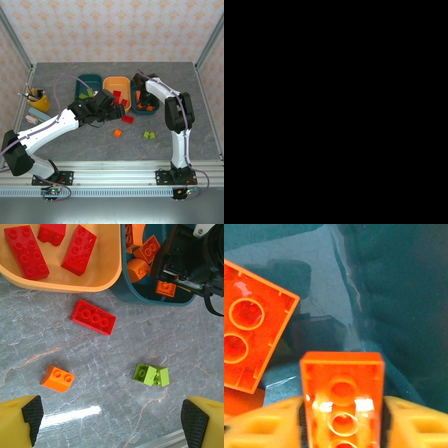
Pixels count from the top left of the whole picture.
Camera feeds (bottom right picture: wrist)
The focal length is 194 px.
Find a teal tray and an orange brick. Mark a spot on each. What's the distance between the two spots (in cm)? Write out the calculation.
Teal tray: at (416, 304), depth ≈ 7.4 cm
Orange brick: at (342, 375), depth ≈ 7.9 cm
Gap in the image plane ≈ 4.0 cm
Depth gap = 7.9 − 7.4 = 0.5 cm
Total distance = √(gap in the image plane² + depth gap²) = √(4.0² + 0.5²) = 4.0 cm
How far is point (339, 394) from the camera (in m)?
0.084
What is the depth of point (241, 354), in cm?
8.2
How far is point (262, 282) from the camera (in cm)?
7.6
